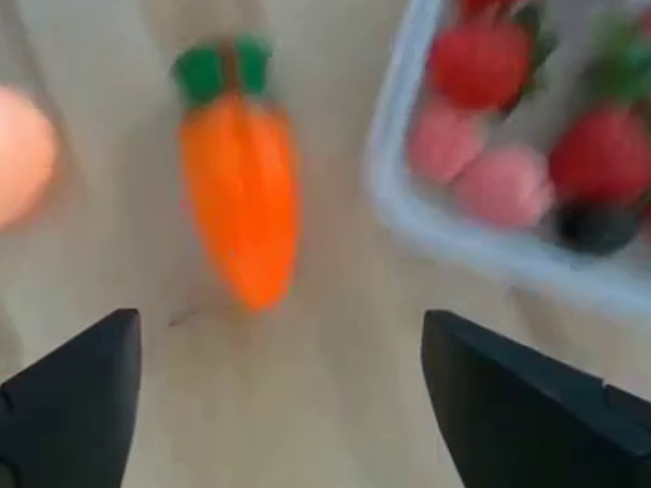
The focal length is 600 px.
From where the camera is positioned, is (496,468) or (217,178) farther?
(217,178)

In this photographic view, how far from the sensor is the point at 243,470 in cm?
25.1

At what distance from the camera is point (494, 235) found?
0.246 metres

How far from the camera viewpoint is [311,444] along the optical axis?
255 mm

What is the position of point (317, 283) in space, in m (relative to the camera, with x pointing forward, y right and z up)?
(0.257, -0.004, -0.017)

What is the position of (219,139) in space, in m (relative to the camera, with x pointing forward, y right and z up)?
(0.215, -0.039, 0.038)

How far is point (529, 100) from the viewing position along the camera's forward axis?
0.815ft

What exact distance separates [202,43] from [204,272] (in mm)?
98

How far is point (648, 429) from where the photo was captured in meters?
0.069

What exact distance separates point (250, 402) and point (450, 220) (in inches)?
4.37

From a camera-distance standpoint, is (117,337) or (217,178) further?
(217,178)

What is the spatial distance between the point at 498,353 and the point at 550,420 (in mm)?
14

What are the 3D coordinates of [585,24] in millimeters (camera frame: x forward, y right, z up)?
(249, 101, 86)

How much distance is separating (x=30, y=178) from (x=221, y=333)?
9.8 cm

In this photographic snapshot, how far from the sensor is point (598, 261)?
0.818ft

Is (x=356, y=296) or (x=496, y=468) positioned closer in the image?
(x=496, y=468)

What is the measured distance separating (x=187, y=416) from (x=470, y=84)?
0.173 m

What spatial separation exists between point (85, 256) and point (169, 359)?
5.6 centimetres

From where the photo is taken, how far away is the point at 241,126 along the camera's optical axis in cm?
21.8

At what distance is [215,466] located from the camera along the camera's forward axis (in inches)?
9.82

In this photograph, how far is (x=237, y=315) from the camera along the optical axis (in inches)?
9.87
